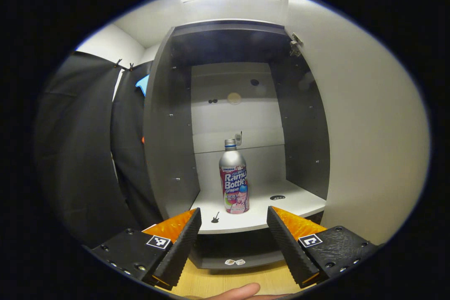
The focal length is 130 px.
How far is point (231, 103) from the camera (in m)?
0.494
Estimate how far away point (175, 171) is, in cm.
28.1
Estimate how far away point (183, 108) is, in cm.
38.7
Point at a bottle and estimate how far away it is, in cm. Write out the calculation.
Pixel: (232, 164)
Edges: (221, 177), (246, 175)
Apparent span = √((246 - 221)² + (177 - 175)²) = 25 px
Actual span ≈ 5.6 cm
Distance = focal length · actual span / apparent span = 130 · 5.6 / 25 = 29.1 cm
